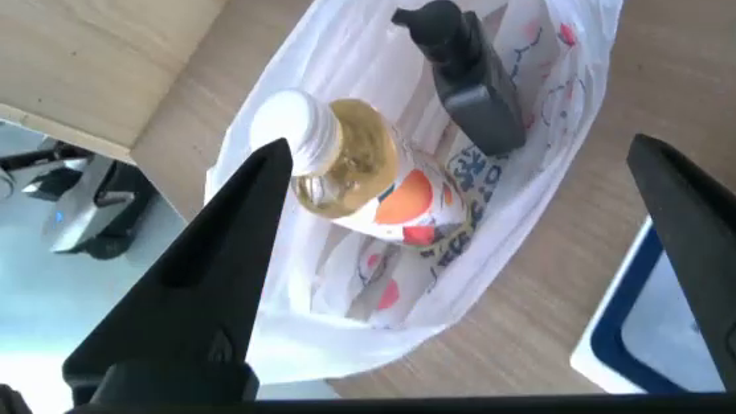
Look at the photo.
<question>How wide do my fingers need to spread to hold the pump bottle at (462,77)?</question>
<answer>0.044 m</answer>
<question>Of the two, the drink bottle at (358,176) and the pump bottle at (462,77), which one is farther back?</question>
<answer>the pump bottle</answer>
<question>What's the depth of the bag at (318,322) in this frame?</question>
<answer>0.304 m</answer>
